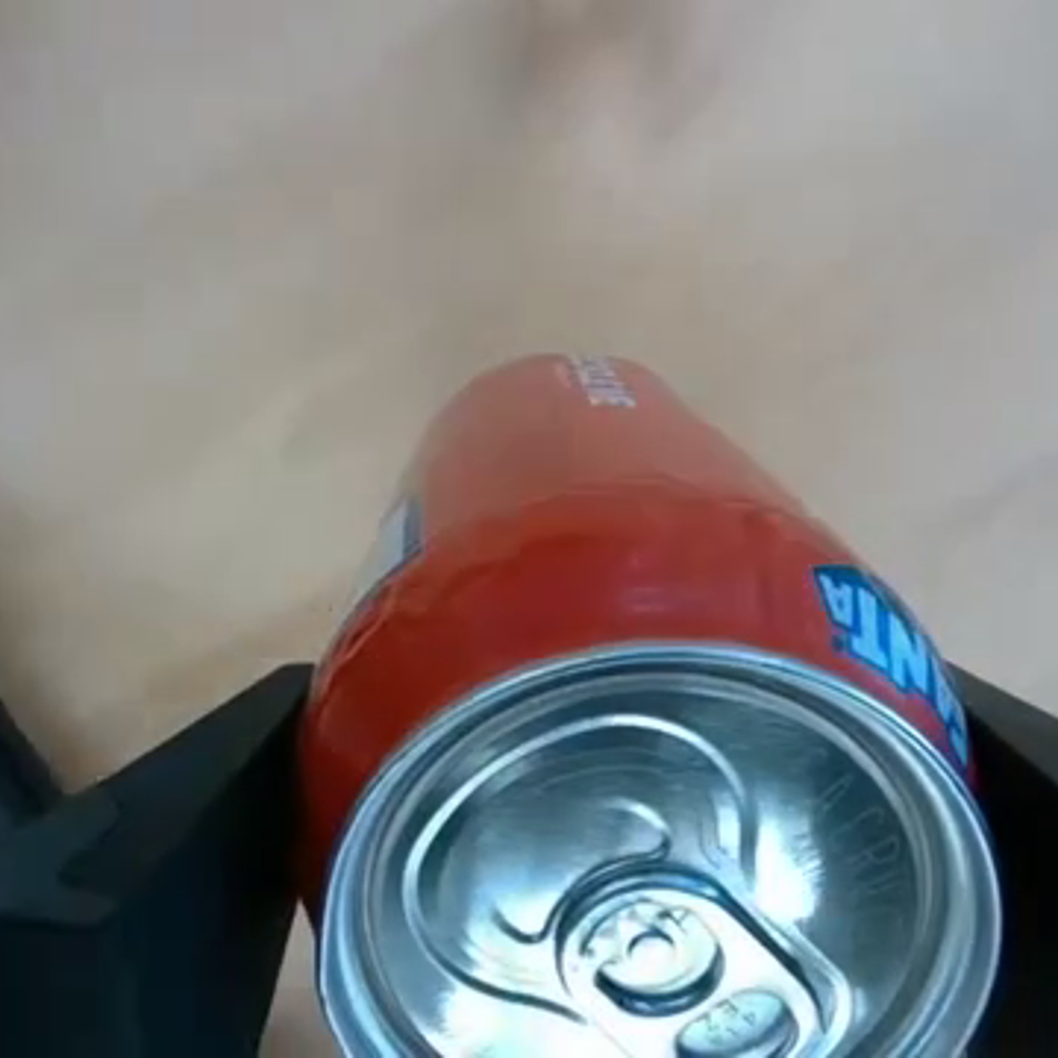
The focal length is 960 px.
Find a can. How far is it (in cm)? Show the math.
Position in the image: (645, 841)
Endpoints: (310, 706), (959, 706)
Size in the image = 959 - 310 = 649 px
Physical size: about 5.3 cm
Depth = focal length * physical size / size in the image = 960 * 5.3 / 649 = 7.8 cm
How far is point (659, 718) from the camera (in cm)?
7.1
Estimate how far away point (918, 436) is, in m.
0.203
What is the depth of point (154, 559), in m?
0.233
